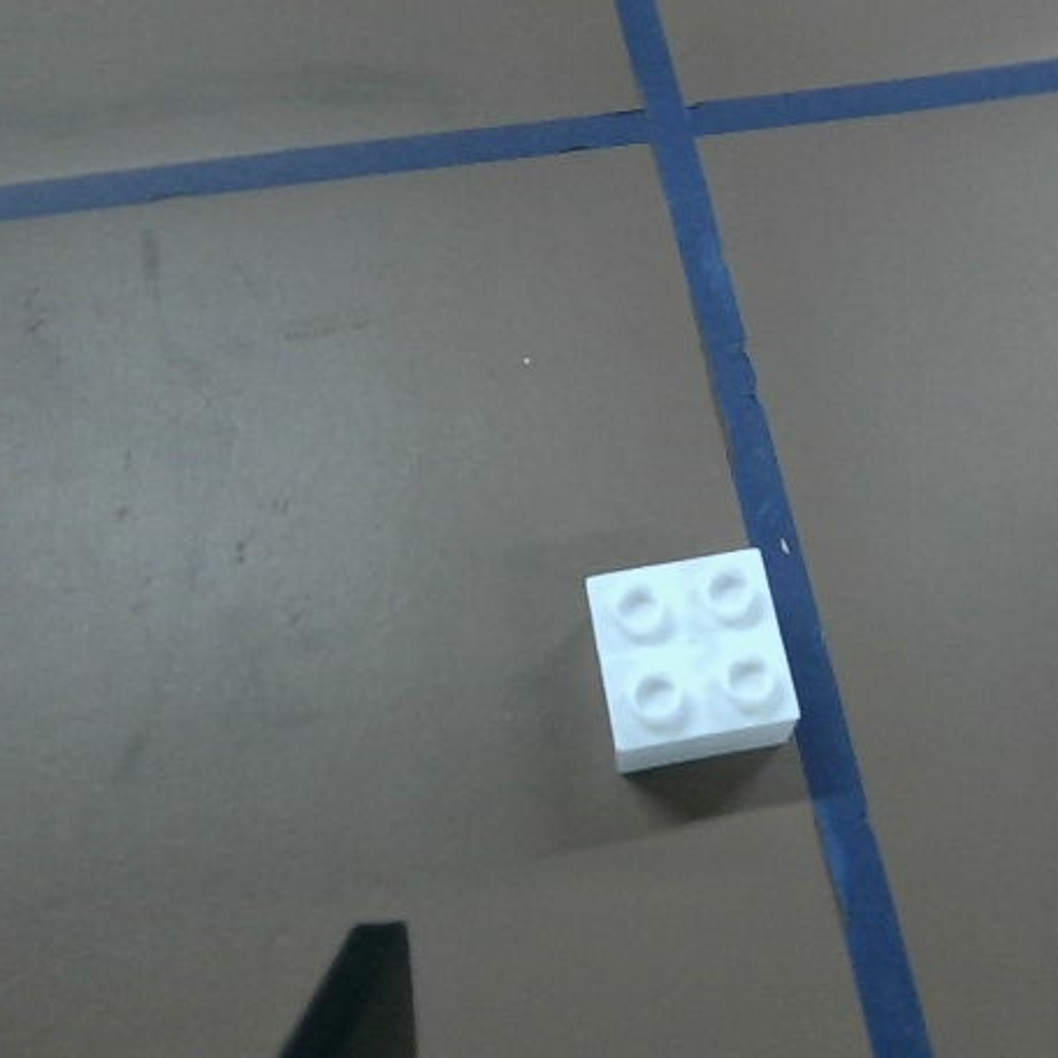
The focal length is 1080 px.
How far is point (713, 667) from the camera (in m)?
0.18
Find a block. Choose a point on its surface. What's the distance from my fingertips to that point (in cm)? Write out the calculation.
Where the fingertips would meet: at (731, 945), depth ≈ 16.0 cm
Block: at (697, 678), depth ≈ 18.3 cm
Ahead = object depth − fingertip depth = 18.3 − 16.0 = 2.3 cm
Right of the fingertips ≈ -0.4 cm
Down from the fingertips ≈ -3.7 cm
Straight-line distance = √(ahead² + right² + down²) = √(2.3² + (-0.4)² + (-3.7)²) = 4.4 cm
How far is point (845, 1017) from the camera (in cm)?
18.3
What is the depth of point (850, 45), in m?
0.27
